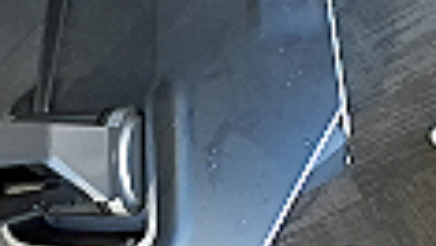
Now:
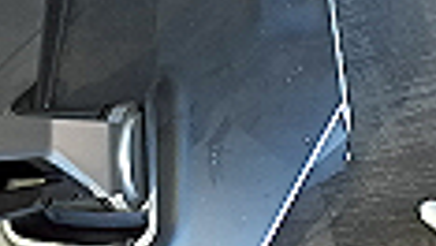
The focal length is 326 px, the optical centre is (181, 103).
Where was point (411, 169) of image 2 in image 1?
[411, 102]
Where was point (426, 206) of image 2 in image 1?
out of view
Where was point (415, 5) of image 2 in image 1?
out of view
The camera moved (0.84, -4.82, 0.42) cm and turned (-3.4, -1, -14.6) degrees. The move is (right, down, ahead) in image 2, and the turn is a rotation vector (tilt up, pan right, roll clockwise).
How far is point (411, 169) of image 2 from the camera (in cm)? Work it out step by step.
Match in image 1: (411, 102)
Lens distortion: small
With the camera's turn undone = (411, 102) rotated by (3.4, 1, 14.6) degrees = (414, 142)
Parallax in y = 142 - 169 = -27 px
Pixels from centre = 142 - 103 = 39 px
Depth = (focal length * move down - pixels from centre * move ahead) / parallax = (326 * (-4.82) - 39 * 0.42) / (-27) = (-1571.32 - 16.38) / (-27) = -1587.7 / (-27) = 58.8 cm
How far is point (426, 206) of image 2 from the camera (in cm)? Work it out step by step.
Match in image 1: out of view, so can't triangulate
Depth: about 55.3 cm
